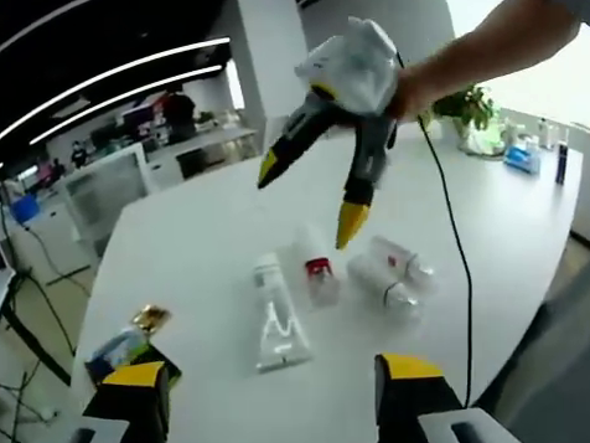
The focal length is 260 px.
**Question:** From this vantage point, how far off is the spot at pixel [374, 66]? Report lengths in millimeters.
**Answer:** About 168 millimeters.

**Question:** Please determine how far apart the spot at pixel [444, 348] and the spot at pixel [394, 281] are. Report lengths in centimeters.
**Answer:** About 10.5 centimeters.

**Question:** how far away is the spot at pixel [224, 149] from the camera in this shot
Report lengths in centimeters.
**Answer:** About 392.3 centimeters.

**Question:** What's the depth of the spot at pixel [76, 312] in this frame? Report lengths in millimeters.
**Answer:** About 1464 millimeters.

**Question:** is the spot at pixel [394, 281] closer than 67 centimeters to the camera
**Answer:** Yes.

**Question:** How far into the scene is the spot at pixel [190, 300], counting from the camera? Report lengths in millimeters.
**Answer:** About 367 millimeters.

